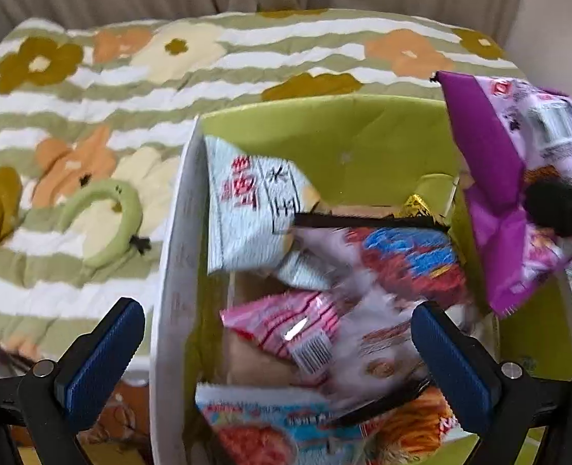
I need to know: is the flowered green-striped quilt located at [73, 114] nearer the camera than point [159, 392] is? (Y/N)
N

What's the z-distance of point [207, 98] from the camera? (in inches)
about 26.8 in

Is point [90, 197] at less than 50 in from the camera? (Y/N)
Y

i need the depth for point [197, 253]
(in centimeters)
about 20.2 cm

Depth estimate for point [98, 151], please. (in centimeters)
about 59.6 cm

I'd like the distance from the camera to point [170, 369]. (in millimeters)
about 148 mm

